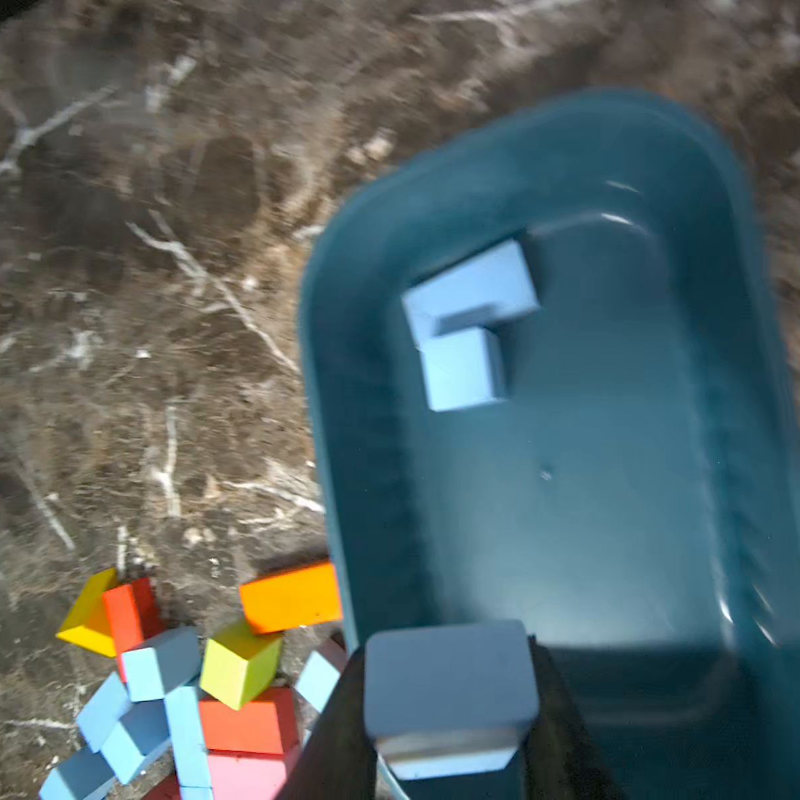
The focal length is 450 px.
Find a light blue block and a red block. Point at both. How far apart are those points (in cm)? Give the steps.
Light blue block: pixel (165, 662), depth ≈ 27.7 cm
Red block: pixel (129, 601), depth ≈ 30.0 cm
Offset in the image plane ≈ 4.6 cm
Depth offset = 30.0 − 27.7 = 2.3 cm
Total distance = √(offset in the image plane² + depth offset²) = √(4.6² + 2.3²) = 5.1 cm
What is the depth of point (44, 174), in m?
0.337
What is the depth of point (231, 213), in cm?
27.9
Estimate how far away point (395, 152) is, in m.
0.241
